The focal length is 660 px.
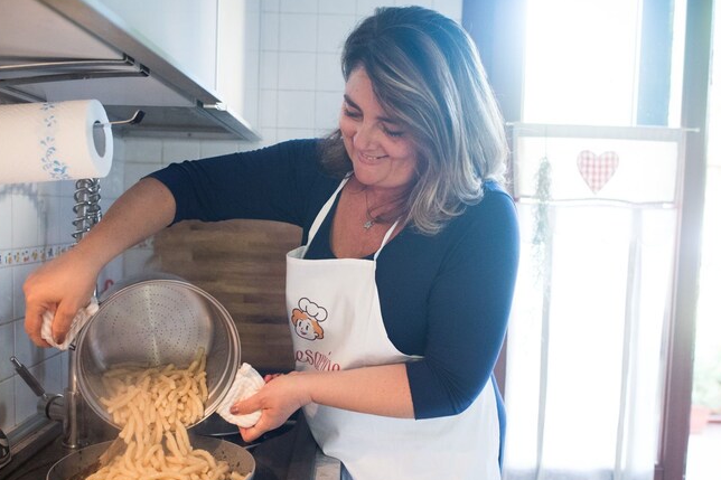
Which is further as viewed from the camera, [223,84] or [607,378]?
[607,378]

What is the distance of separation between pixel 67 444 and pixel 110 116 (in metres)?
0.70

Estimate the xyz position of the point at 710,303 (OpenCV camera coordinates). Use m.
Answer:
(1.71, 0.31, 3.23)

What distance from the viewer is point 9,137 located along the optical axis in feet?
2.63

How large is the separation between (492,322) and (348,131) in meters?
0.41

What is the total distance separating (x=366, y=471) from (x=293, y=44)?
4.08 ft

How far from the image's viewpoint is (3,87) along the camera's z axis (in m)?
0.99

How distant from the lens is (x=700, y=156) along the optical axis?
1.94 meters

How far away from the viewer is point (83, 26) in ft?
2.11

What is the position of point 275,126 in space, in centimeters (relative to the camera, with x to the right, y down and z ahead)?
(-25, -33, 191)

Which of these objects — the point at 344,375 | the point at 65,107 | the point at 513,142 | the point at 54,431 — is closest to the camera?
the point at 65,107

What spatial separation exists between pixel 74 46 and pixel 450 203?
643mm

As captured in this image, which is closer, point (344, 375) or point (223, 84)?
point (344, 375)

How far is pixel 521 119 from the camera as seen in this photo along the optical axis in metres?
1.99

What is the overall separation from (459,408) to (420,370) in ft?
0.32

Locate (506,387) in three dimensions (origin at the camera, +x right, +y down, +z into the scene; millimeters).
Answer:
(429, 434, 1926)

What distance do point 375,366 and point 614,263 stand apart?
42.7 inches

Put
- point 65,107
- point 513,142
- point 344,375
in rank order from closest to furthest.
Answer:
1. point 65,107
2. point 344,375
3. point 513,142

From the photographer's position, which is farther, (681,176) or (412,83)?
(681,176)

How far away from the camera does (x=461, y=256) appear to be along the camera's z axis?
1.10 meters

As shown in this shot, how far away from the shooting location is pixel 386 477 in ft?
3.88

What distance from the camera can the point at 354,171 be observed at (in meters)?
1.27

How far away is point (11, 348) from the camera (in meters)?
1.20
